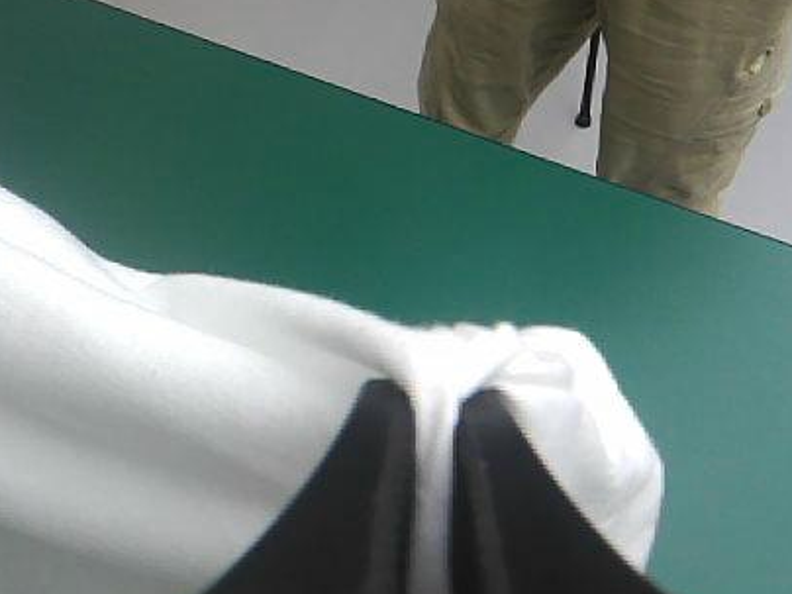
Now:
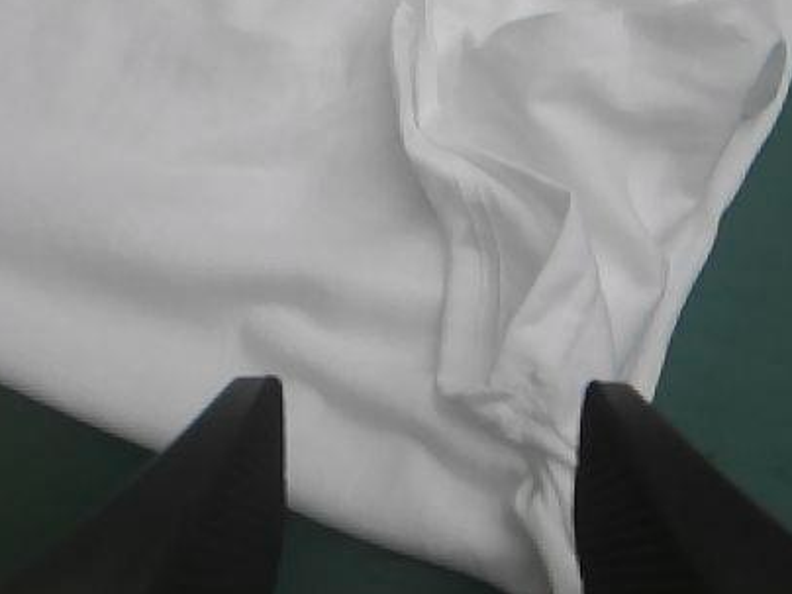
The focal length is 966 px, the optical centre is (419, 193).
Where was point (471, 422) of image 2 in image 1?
out of view
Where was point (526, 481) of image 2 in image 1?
out of view
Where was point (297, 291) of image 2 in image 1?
out of view
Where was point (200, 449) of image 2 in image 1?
on the gripper
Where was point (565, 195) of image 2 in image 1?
out of view
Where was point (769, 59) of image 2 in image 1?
out of view
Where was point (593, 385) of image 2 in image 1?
on the gripper
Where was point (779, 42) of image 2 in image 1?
out of view
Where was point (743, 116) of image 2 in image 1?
out of view
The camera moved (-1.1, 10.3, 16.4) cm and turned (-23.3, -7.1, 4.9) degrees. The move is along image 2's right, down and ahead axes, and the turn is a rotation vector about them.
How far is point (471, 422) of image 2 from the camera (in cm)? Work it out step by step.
In image 1: out of view, so can't triangulate
Estimated depth ≈ 29.2 cm
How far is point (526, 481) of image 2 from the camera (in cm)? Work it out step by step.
In image 1: out of view, so can't triangulate
Estimated depth ≈ 28.4 cm
